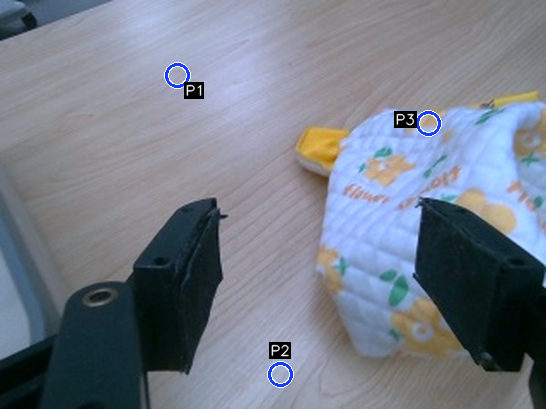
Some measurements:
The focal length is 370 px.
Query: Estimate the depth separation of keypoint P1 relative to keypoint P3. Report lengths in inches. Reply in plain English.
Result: The gap is 5.5 inches.
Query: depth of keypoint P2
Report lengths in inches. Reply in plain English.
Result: Close to 7.3 inches.
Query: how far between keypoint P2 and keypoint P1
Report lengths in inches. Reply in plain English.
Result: I get 10.9 inches.
